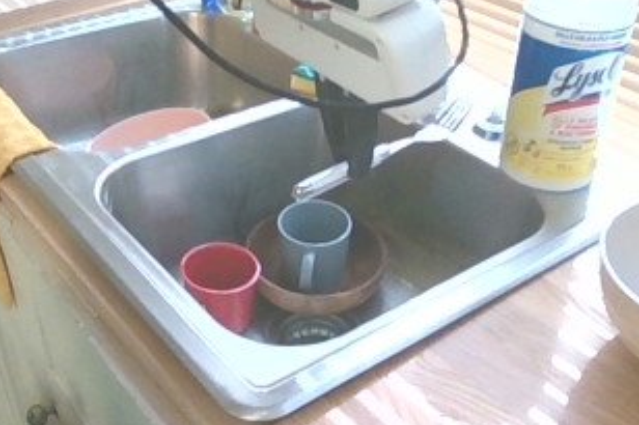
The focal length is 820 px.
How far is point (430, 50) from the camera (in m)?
0.521
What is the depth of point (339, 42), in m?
0.573
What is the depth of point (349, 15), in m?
0.526
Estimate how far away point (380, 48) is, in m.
0.537
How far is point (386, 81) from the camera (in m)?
0.545
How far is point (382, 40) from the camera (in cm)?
51.3
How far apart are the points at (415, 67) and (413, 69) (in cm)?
0.2
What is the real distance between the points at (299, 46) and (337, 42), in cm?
5.7
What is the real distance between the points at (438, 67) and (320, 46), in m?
0.104
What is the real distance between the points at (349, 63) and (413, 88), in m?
0.066
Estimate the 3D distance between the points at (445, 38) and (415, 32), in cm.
2.4
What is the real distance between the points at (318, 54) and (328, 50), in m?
0.017
